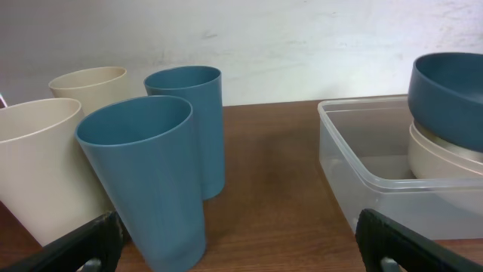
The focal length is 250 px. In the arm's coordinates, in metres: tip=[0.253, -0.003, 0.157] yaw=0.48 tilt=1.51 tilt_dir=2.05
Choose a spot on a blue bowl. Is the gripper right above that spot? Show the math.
Blue bowl: pixel (445, 97)
Spot straight below the gripper: below the picture
Error right in the picture ≈ 0.202 m
Error up in the picture ≈ 0.162 m
Picture right, in the arm's axes = (cos(yaw), sin(yaw)) = (cos(0.48), sin(0.48)) = (0.887, 0.462)
Picture up, in the arm's axes = (-sin(yaw), cos(yaw)) = (-0.462, 0.887)
Move = error right × picture right + error up × picture up = 0.202 × (0.887, 0.462) + 0.162 × (-0.462, 0.887) = (0.104, 0.237) m
Target = tip + move = (0.253, -0.003) + (0.104, 0.237) = (0.357, 0.234) m
Distance to move = √(0.104² + 0.237²) = 0.259 m
Lined up (within 0.02 m)? 0.259 ≥ 0.02, so no
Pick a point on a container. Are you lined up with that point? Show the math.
Container: pixel (364, 123)
Spot straight below the gripper: below the picture
Error right in the picture ≈ 0.186 m
Error up in the picture ≈ 0.272 m
Picture right, in the arm's axes = (cos(yaw), sin(yaw)) = (cos(0.48), sin(0.48)) = (0.887, 0.462)
Picture up, in the arm's axes = (-sin(yaw), cos(yaw)) = (-0.462, 0.887)
Move = error right × picture right + error up × picture up = 0.186 × (0.887, 0.462) + 0.272 × (-0.462, 0.887) = (0.039, 0.327) m
Target = tip + move = (0.253, -0.003) + (0.039, 0.327) = (0.292, 0.324) m
Distance to move = √(0.039² + 0.327²) = 0.329 m
Lined up (within 0.02 m)? 0.329 ≥ 0.02, so no
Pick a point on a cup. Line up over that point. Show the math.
Cup: pixel (182, 76)
Spot straight below the gripper: below the picture
Error right in the picture ≈ -0.083 m
Error up in the picture ≈ 0.267 m
Picture right, in the arm's axes = (cos(yaw), sin(yaw)) = (cos(0.48), sin(0.48)) = (0.887, 0.462)
Picture up, in the arm's axes = (-sin(yaw), cos(yaw)) = (-0.462, 0.887)
Move = error right × picture right + error up × picture up = -0.083 × (0.887, 0.462) + 0.267 × (-0.462, 0.887) = (-0.197, 0.198) m
Target = tip + move = (0.253, -0.003) + (-0.197, 0.198) = (0.056, 0.195) m
Distance to move = √((-0.197)² + 0.198²) = 0.279 m
Lined up before the move (within 0.02 m)? 0.279 ≥ 0.02, so no
